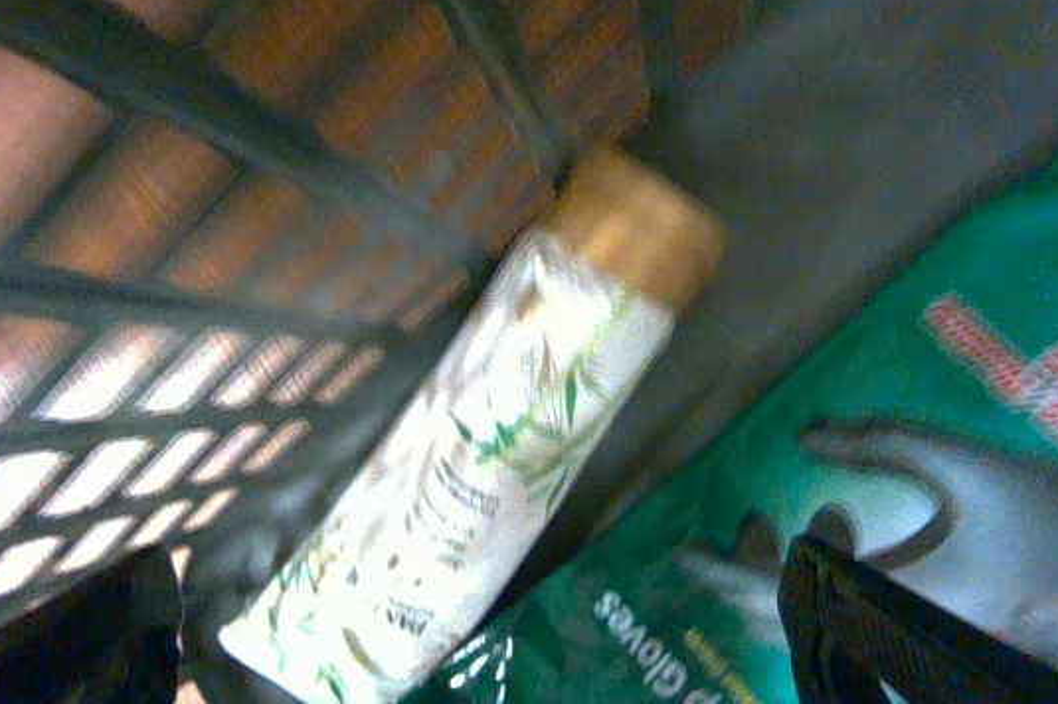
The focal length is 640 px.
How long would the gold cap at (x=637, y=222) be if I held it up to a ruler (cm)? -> Roughly 4.4 centimeters.
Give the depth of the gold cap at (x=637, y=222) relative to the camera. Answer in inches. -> Depth: 6.2 inches.
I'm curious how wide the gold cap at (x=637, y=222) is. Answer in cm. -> Something like 2.6 centimeters.
